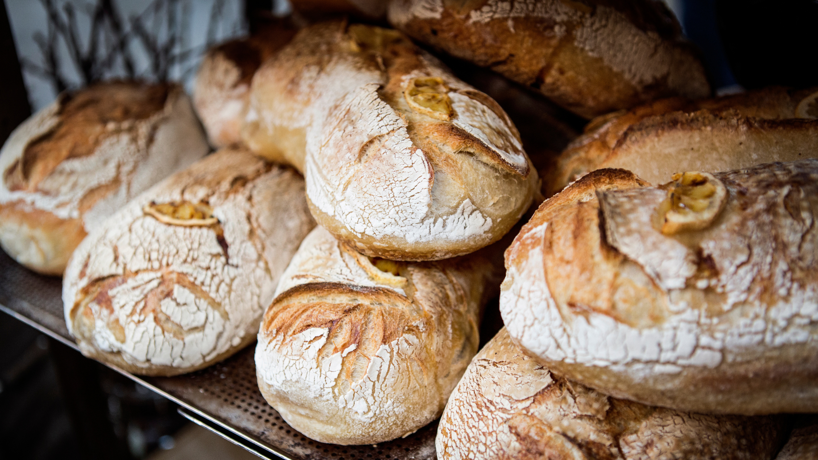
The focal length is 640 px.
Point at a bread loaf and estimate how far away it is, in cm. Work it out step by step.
Location: (390, 144)
Edges: (265, 63), (513, 222)
Span in pixels = √((513 − 265)² + (222 − 63)²) = 295 px
Real span ≈ 19.0 cm
Depth = focal length × real span / span in pixels = 640 × 19.0 / 295 = 41.2 cm
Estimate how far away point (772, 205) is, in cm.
30.4
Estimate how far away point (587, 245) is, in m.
0.314
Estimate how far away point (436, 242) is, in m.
0.397
